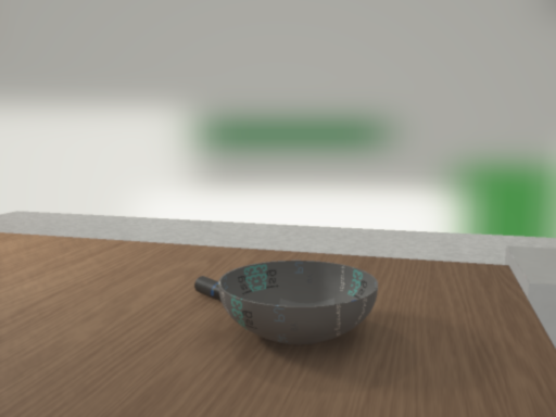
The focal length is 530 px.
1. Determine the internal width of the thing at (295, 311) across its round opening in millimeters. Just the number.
154
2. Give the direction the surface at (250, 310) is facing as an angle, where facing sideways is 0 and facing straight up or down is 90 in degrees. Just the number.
6
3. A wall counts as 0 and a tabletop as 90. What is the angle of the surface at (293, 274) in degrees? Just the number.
16
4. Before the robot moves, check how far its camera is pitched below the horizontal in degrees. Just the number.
9
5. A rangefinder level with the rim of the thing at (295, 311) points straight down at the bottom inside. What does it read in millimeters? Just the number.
49
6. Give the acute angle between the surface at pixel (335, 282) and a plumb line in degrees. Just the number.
26
